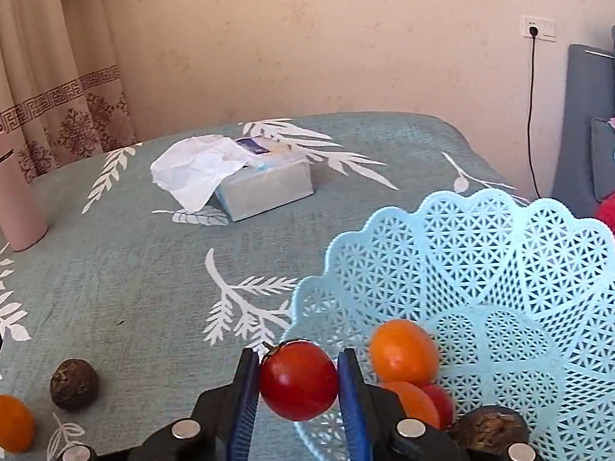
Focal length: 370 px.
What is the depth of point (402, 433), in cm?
7.2
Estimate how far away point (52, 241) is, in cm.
40.3
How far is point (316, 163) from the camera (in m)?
0.441
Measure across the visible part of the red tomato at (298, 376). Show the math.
True span ≈ 2.8 cm
Edges: (298, 339), (298, 422)
Apparent span = 422 - 339 = 83 px
